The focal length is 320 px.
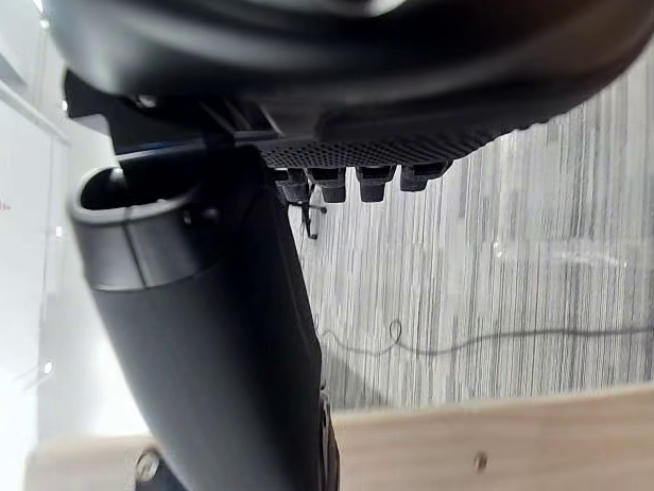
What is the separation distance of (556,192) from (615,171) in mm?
132

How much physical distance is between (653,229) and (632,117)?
0.251m

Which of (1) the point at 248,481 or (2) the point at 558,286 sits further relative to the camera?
(2) the point at 558,286

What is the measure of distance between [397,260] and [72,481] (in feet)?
4.632

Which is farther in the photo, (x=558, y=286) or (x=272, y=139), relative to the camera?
(x=558, y=286)

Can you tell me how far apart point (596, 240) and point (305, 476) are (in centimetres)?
90.5

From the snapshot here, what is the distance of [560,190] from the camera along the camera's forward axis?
81.1 cm

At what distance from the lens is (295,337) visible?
7.6 cm

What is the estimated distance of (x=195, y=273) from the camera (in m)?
0.056

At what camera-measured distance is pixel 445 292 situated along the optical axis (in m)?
1.186

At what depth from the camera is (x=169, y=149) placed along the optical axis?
2.05 inches

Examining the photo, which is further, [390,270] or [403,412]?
[390,270]

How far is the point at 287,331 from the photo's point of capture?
7.3 centimetres

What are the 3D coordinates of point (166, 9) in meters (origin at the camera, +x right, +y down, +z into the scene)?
(-0.022, -0.032, 0.043)

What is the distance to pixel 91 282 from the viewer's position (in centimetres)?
5.5

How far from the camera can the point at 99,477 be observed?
191 mm

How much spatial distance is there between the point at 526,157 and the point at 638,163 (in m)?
0.279

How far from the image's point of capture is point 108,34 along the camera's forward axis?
0.149 ft

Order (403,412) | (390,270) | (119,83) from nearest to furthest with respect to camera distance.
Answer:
(119,83) → (403,412) → (390,270)

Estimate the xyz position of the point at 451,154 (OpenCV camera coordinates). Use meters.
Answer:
(0.031, -0.022, 0.078)

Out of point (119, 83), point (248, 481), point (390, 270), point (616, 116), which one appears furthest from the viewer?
point (390, 270)

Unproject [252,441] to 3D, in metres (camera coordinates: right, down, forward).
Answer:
(-0.016, 0.042, 0.068)

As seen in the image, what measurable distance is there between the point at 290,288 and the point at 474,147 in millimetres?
52
